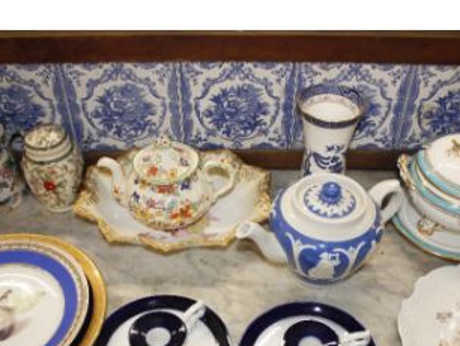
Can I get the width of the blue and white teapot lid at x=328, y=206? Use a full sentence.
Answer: For the blue and white teapot lid at x=328, y=206, the width is 4.2 in.
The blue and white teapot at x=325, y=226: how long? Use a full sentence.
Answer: The span of the blue and white teapot at x=325, y=226 along its longest direction is 7.6 in.
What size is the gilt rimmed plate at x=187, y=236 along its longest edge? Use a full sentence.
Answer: The estimated length of the gilt rimmed plate at x=187, y=236 is 10.1 in.
